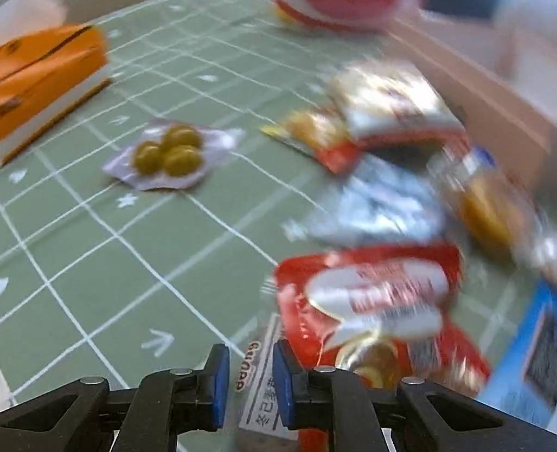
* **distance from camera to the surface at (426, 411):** 3.0 inches
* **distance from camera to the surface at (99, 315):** 7.4 inches
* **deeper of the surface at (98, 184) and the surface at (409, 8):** The surface at (409, 8)
